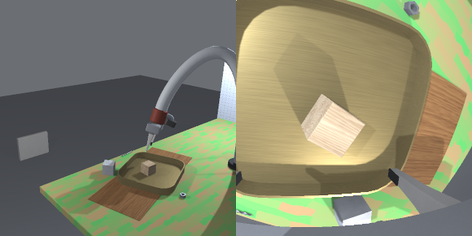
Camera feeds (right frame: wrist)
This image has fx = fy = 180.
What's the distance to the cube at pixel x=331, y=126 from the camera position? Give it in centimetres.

16.8 cm

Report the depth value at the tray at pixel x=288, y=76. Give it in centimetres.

17.7 cm

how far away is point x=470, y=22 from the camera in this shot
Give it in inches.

11.1 in

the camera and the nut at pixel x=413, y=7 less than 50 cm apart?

Yep

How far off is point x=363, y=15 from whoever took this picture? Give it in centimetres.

18.6 cm

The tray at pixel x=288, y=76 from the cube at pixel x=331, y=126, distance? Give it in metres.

0.071 m

